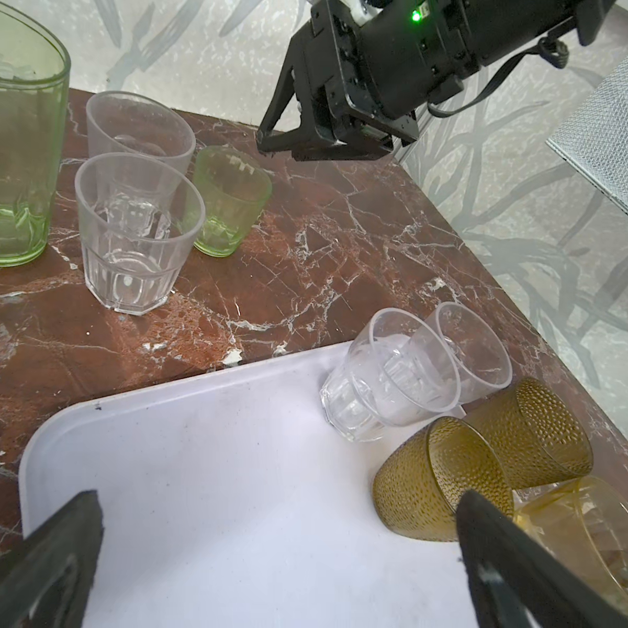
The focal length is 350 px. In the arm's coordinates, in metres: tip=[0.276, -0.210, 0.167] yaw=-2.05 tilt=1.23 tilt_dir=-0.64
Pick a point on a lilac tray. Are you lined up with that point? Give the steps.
Lilac tray: at (243, 490)
Spot straight below the gripper: (165, 589)
Gap right in the picture ≈ 0.043 m
Gap up in the picture ≈ 0.055 m
Picture right, in the arm's axes = (cos(yaw), sin(yaw)) = (cos(-2.05), sin(-2.05)) = (-0.461, -0.887)
Picture up, in the arm's axes = (-sin(yaw), cos(yaw)) = (0.887, -0.461)
Move = gap right × picture right + gap up × picture up = 0.043 × (-0.461, -0.887) + 0.055 × (0.887, -0.461) = (0.029, -0.063) m
Target = tip + move = (0.276, -0.210) + (0.029, -0.063) = (0.305, -0.273) m
Distance to move = √(0.029² + (-0.063)²) = 0.069 m
Lined up (within 0.02 m)? 0.069 ≥ 0.02, so no
